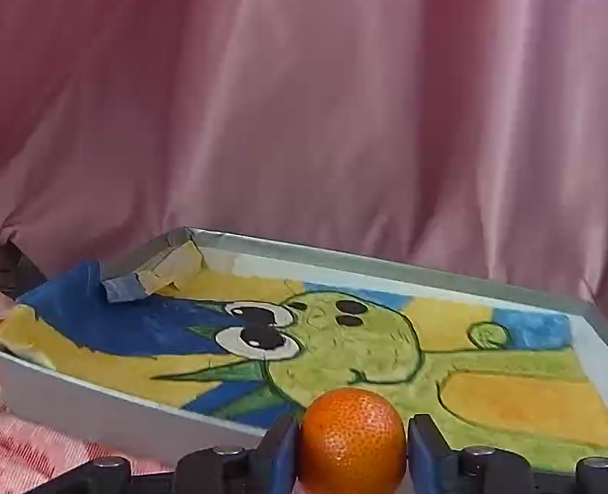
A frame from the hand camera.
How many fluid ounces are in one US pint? There are 16 US fluid ounces in one US pint.
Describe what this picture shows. A gripper holds an orange fruit in front of a shallow box with a painted green cartoon creature inside, with a pink curtain behind.
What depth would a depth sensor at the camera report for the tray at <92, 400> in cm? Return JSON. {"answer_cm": 21.8}
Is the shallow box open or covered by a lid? The shallow box is open at the top.
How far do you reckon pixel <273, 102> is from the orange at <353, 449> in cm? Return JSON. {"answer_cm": 33.7}
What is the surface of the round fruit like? Shiny and finely dimpled
